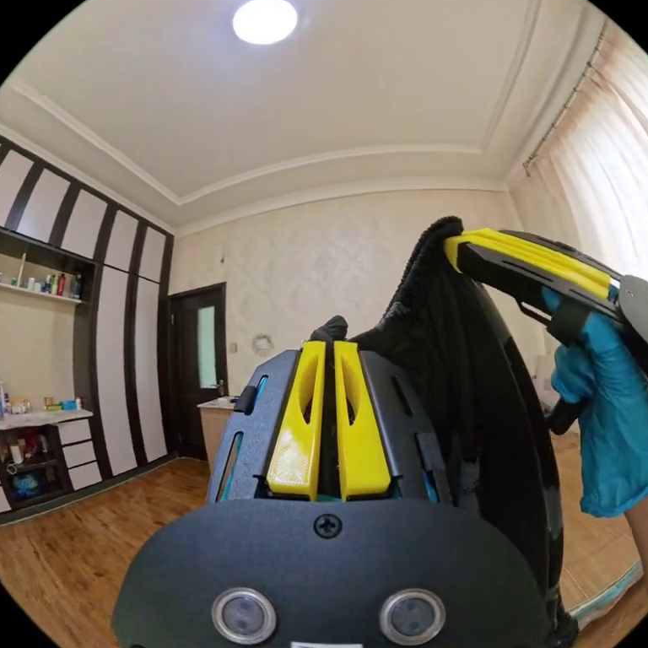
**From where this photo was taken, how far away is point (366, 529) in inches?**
Around 1.7 in.

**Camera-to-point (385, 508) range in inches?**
Around 1.8 in.

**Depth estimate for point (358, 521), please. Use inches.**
Around 1.7 in.

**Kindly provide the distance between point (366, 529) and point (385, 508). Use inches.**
Around 0.3 in.

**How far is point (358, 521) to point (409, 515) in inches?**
Around 0.5 in.

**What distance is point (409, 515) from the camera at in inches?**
Around 1.7 in.

